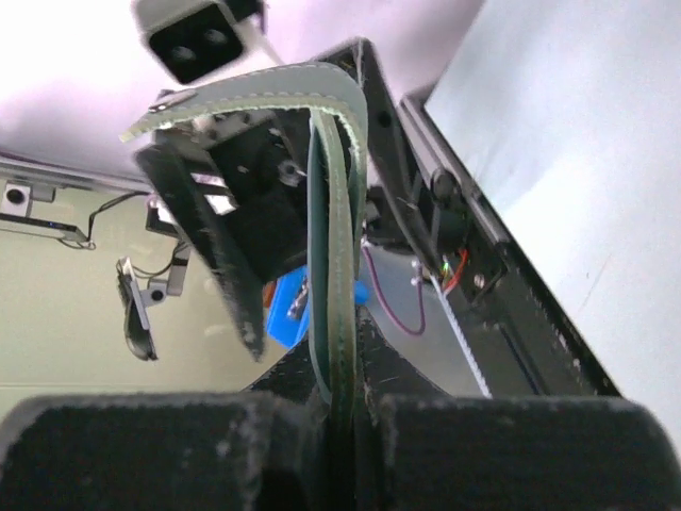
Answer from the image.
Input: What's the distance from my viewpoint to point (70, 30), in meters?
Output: Close to 0.618 meters.
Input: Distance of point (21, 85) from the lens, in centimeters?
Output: Estimated at 66.1 centimeters.
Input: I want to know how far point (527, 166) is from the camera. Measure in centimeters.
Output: Its depth is about 54.0 centimeters.
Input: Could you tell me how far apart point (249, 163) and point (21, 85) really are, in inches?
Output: ~23.6 inches
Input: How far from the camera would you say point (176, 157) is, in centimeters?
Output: It's about 23.4 centimeters away.
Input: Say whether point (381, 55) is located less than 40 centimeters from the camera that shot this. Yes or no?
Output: No.
